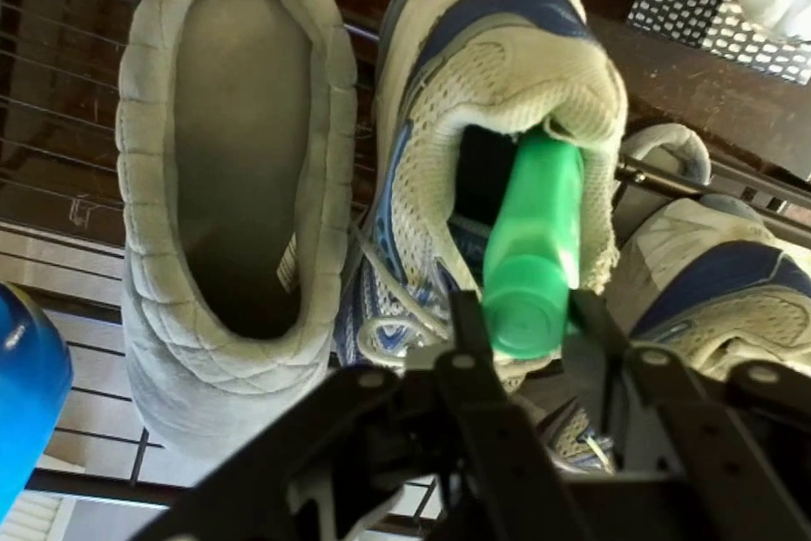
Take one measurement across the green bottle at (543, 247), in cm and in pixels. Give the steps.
Actual size ≈ 2.6 cm
Edge pixels: (487, 245), (579, 249)
Size in pixels = sqrt((579 - 487)^2 + (249 - 245)^2) = 92 px
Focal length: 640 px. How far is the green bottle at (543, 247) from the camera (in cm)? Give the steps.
Depth = focal length * actual size / size in pixels = 640 * 2.6 / 92 = 18.1 cm
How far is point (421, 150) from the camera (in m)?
0.223
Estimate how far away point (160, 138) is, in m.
0.238
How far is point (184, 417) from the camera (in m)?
0.291
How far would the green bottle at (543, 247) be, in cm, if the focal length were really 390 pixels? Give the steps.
Depth = focal length * actual size / size in pixels = 390 * 2.6 / 92 = 11.0 cm
